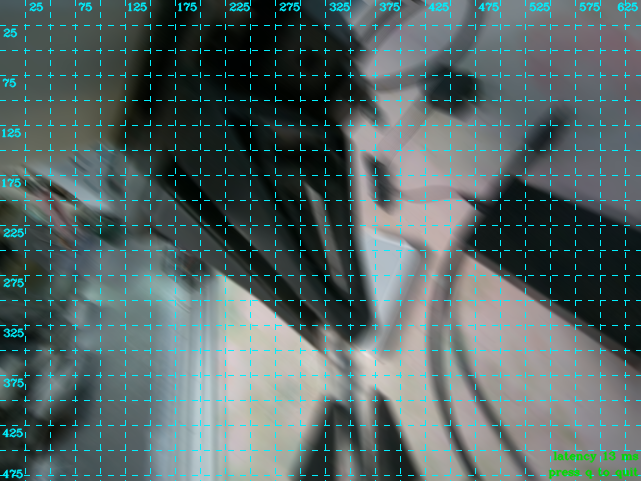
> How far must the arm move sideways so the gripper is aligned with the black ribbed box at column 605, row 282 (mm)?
Right: 162 mm
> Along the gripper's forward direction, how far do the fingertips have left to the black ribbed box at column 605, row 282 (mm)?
Approximately 80 mm
